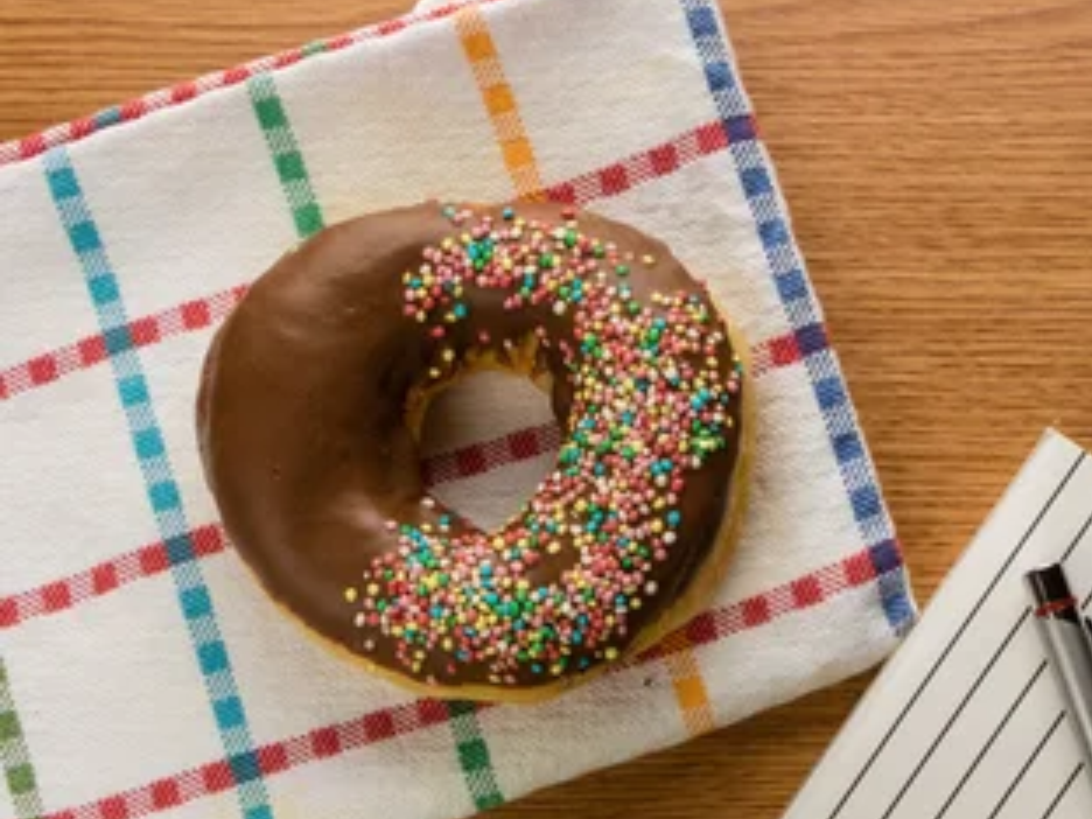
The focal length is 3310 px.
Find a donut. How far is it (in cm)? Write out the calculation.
Pixel: (372, 397)
Edge pixels: (197, 404), (743, 474)
Size in the image = sqrt((743 - 197)^2 + (474 - 404)^2) = 550 px
Physical size: about 10.7 cm
Distance = focal length * physical size / size in the image = 3310 * 10.7 / 550 = 64.4 cm
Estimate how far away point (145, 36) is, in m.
0.685
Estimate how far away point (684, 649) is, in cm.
67.4
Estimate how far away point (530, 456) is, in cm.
67.0
